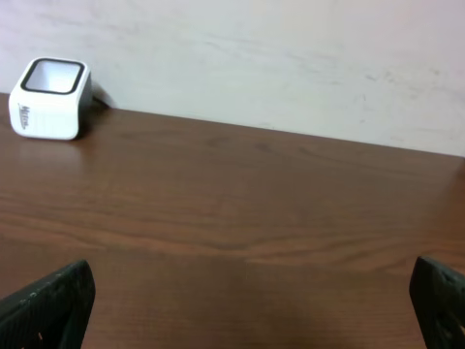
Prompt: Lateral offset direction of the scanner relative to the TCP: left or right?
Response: Left.

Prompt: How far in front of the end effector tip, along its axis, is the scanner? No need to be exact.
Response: 35 cm.

